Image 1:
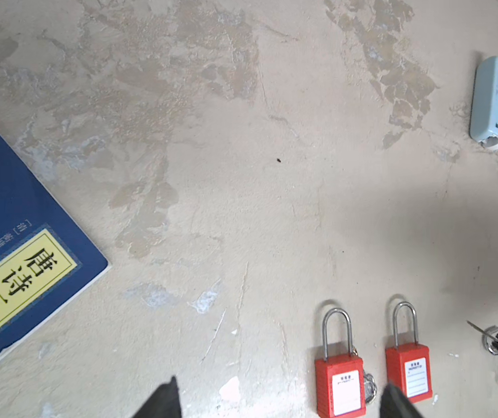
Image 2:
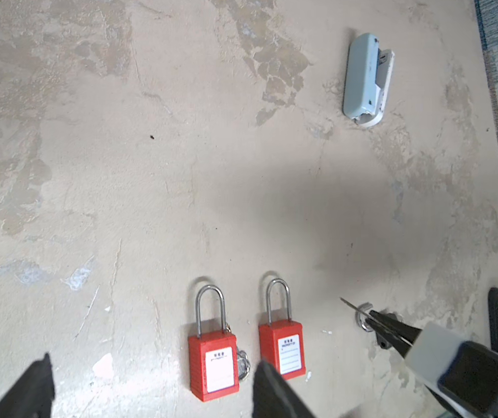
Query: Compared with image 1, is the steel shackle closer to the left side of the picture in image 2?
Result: yes
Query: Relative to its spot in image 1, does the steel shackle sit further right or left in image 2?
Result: left
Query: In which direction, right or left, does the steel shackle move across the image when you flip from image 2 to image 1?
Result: right
